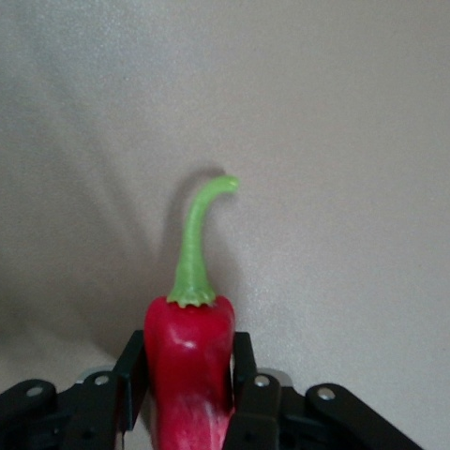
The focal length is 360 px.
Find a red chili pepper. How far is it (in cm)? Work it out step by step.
Pixel: (189, 323)
Opposite edges: (147, 311), (234, 313)
Size in pixels = sqrt((234 - 147)**2 + (313 - 311)**2) = 87 px
Physical size ~ 3.2 cm
Distance from the camera = focal length * physical size / size in pixels = 360 * 3.2 / 87 = 13.2 cm
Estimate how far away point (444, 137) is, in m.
0.168
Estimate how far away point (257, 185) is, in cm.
15.5
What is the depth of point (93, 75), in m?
0.137
